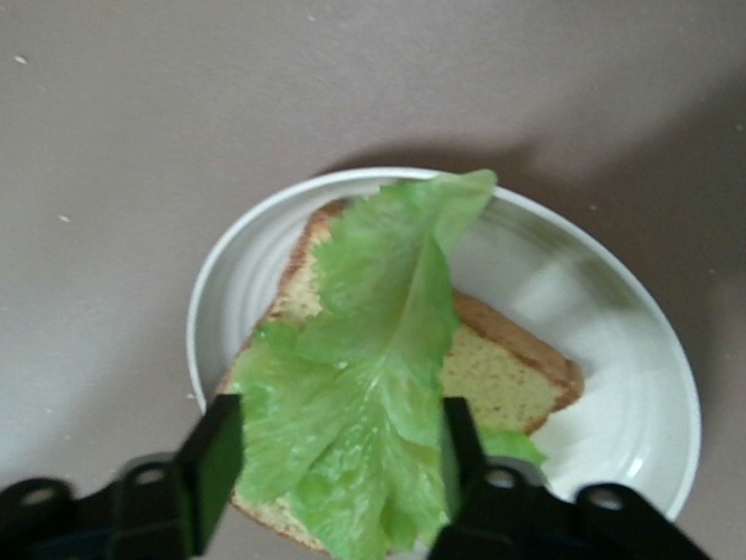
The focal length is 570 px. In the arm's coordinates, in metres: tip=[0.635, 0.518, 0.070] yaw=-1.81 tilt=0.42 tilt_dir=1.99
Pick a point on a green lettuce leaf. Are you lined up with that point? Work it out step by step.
Green lettuce leaf: pixel (362, 377)
Spot straight below the gripper: (379, 365)
Gap right in the image ≈ -0.006 m
Gap up in the image ≈ -0.008 m
Image right, in the arm's axes = (cos(yaw), sin(yaw)) = (cos(-1.81), sin(-1.81)) = (-0.237, -0.972)
Image up, in the arm's axes = (-sin(yaw), cos(yaw)) = (0.972, -0.237)
Move = gap right × image right + gap up × image up = -0.006 × (-0.237, -0.972) + (-0.008) × (0.972, -0.237) = (-0.006, 0.008) m
New position = tip + move = (0.635, 0.518) + (-0.006, 0.008) = (0.629, 0.526) m
Length of the move = √((-0.006)² + 0.008²) = 0.010 m
Lined up (within 0.02 m)? 0.010 < 0.02, so yes
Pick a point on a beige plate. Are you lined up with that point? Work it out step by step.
Beige plate: pixel (598, 304)
Spot straight below the gripper: (379, 365)
Gap right in the image ≈ 0.068 m
Gap up in the image ≈ 0.017 m
Image right, in the arm's axes = (cos(yaw), sin(yaw)) = (cos(-1.81), sin(-1.81)) = (-0.237, -0.972)
Image up, in the arm's axes = (-sin(yaw), cos(yaw)) = (0.972, -0.237)
Move = gap right × image right + gap up × image up = 0.068 × (-0.237, -0.972) + 0.017 × (0.972, -0.237) = (0.000, -0.070) m
New position = tip + move = (0.635, 0.518) + (0.000, -0.070) = (0.635, 0.448) m
Length of the move = √(0.000² + (-0.070)²) = 0.070 m
Lined up (within 0.02 m)? 0.070 ≥ 0.02, so no
